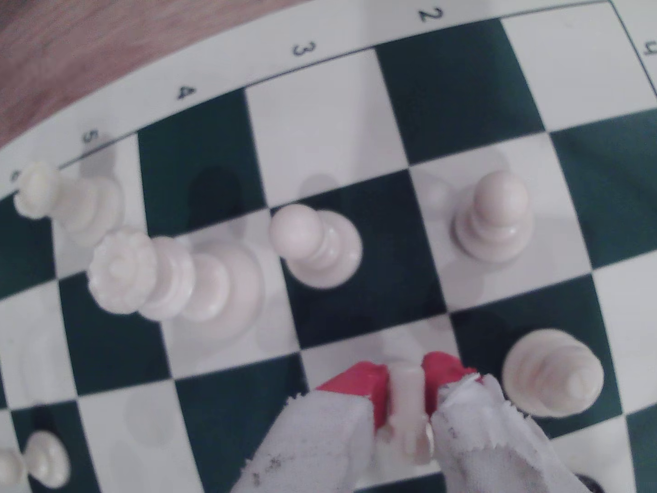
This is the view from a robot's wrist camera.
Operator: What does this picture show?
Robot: A gripper with red-tipped fingers is holding a small white piece over a green and white chessboard with other white pieces on it.
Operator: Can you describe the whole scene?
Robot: A chessboard with dark green and white squares fills most of the view, with numbers printed along its white border and a brownish surface in the top left corner. Several white chess pieces stand on it. At the bottom, two greyish gripper fingers with red tips are closed around a small white piece.
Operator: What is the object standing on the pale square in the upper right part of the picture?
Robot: It is a white chess pawn.
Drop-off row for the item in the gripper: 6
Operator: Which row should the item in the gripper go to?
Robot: It should go to row 6.
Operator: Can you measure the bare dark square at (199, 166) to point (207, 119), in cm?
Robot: approx. 1.4cm
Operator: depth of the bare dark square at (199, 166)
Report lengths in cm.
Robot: approx. 15.5cm
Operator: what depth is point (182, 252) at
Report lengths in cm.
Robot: approx. 11.4cm
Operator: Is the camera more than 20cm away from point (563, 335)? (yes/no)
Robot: no
